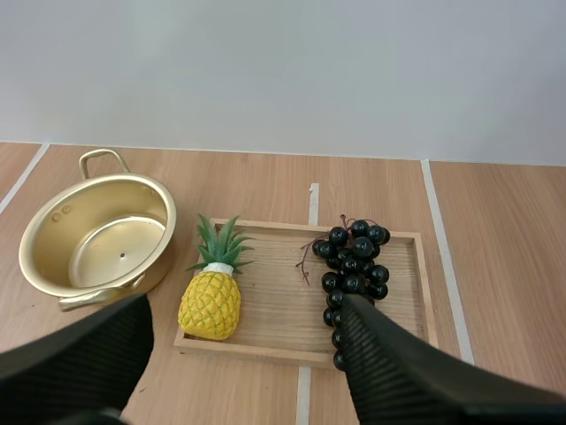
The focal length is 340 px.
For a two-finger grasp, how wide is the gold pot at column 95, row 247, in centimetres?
About 16.1 centimetres, judging by the image.
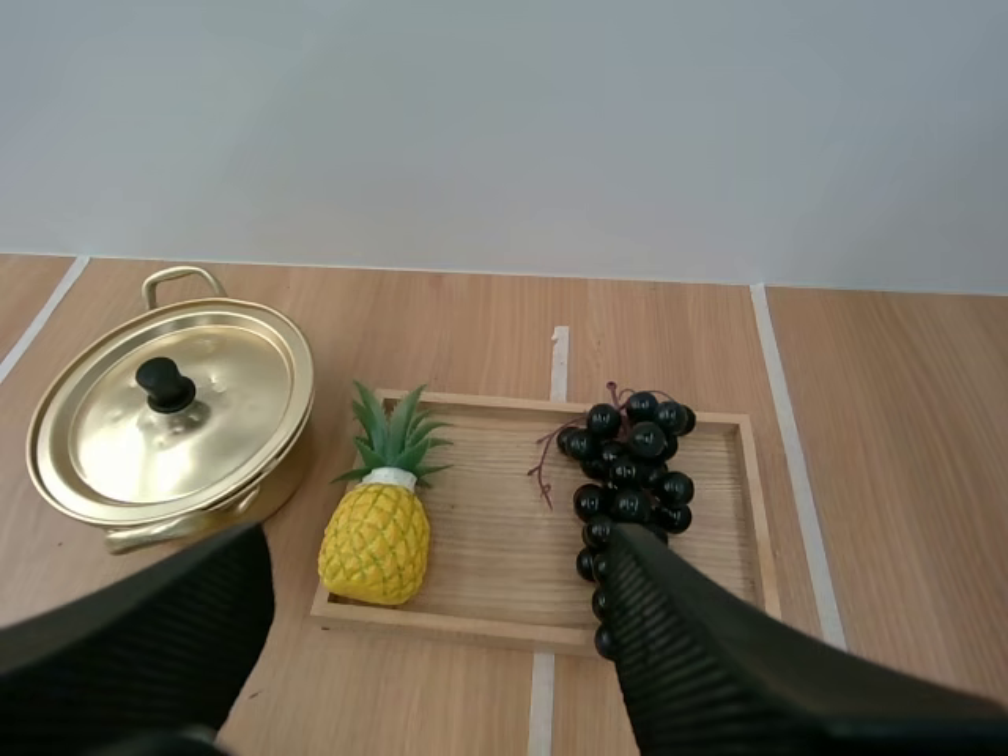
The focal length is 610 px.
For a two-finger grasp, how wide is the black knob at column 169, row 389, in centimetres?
About 3.4 centimetres, judging by the image.
